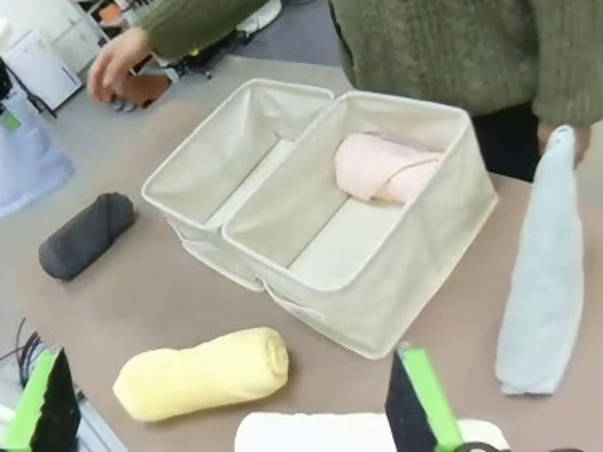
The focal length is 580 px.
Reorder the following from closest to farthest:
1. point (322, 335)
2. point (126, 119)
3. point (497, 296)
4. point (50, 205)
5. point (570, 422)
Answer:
point (570, 422)
point (497, 296)
point (322, 335)
point (50, 205)
point (126, 119)

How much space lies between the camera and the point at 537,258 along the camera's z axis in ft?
1.776

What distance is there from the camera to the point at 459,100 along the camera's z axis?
2.511 ft

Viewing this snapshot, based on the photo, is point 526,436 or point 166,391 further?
point 166,391

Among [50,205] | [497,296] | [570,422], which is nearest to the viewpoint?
[570,422]

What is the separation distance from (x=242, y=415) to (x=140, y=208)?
0.538 m

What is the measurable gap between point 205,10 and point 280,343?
0.502 metres

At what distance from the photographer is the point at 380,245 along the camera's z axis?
1.983 feet

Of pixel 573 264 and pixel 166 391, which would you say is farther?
pixel 166 391

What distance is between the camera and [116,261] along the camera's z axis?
40.73 inches

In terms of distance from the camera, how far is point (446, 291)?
0.707m

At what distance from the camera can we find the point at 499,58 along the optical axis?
699mm

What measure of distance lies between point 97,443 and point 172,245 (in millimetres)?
390

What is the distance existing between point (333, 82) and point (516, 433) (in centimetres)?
234.3

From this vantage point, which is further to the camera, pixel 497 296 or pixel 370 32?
pixel 370 32

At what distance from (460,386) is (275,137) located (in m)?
0.571

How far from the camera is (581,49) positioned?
55.9 cm

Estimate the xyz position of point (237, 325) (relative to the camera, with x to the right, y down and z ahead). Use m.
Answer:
(-0.089, 0.141, 0.814)

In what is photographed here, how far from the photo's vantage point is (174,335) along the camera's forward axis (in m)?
0.853

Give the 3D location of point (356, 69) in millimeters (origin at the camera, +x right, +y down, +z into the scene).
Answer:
(87, -237, 875)

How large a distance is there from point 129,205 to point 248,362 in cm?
52.7

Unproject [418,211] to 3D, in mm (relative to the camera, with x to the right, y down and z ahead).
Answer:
(129, -15, 633)

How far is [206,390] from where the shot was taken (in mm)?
692
